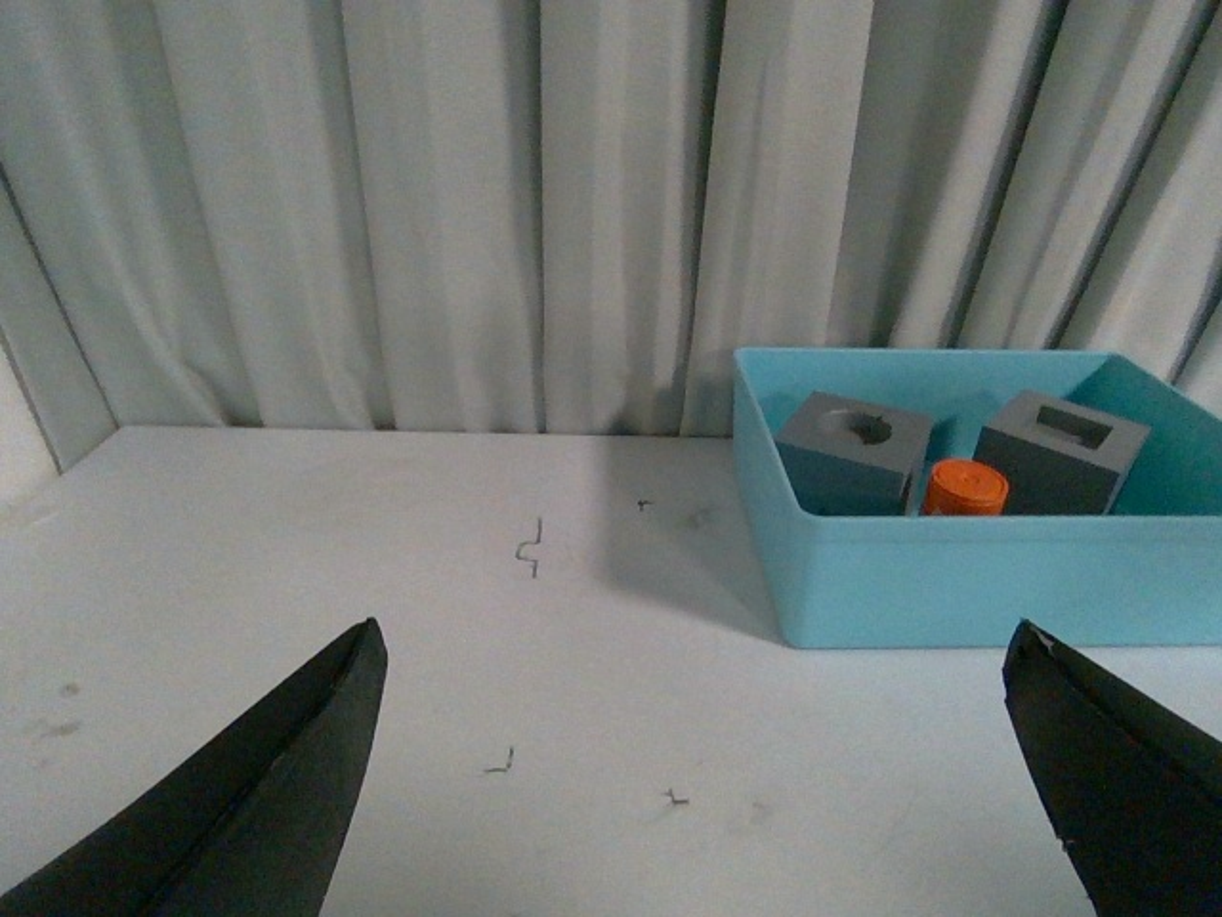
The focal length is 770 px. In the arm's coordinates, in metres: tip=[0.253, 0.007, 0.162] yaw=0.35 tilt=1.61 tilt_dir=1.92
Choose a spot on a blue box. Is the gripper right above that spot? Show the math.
Blue box: at (850, 587)
Going straight down, the gripper lands: below the image
Offset right in the image ≈ 0.134 m
Offset up in the image ≈ 0.266 m
Image right, in the arm's axes = (cos(yaw), sin(yaw)) = (cos(0.35), sin(0.35)) = (0.939, 0.343)
Image up, in the arm's axes = (-sin(yaw), cos(yaw)) = (-0.343, 0.939)
Move = offset right · image right + offset up · image up = 0.134 · (0.939, 0.343) + 0.266 · (-0.343, 0.939) = (0.035, 0.296) m
Goal = tip + move = (0.253, 0.007) + (0.035, 0.296) = (0.288, 0.303) m
Length of the move = √(0.035² + 0.296²) = 0.298 m
Lined up (within 0.02 m)? 0.298 ≥ 0.02, so no
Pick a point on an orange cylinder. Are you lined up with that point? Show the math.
Orange cylinder: at (965, 488)
Going straight down, the gripper lands: below the image
Offset right in the image ≈ 0.218 m
Offset up in the image ≈ 0.328 m
Image right, in the arm's axes = (cos(yaw), sin(yaw)) = (cos(0.35), sin(0.35)) = (0.939, 0.343)
Image up, in the arm's axes = (-sin(yaw), cos(yaw)) = (-0.343, 0.939)
Move = offset right · image right + offset up · image up = 0.218 · (0.939, 0.343) + 0.328 · (-0.343, 0.939) = (0.092, 0.383) m
Goal = tip + move = (0.253, 0.007) + (0.092, 0.383) = (0.345, 0.390) m
Length of the move = √(0.092² + 0.383²) = 0.394 m
Lined up (within 0.02 m)? 0.394 ≥ 0.02, so no
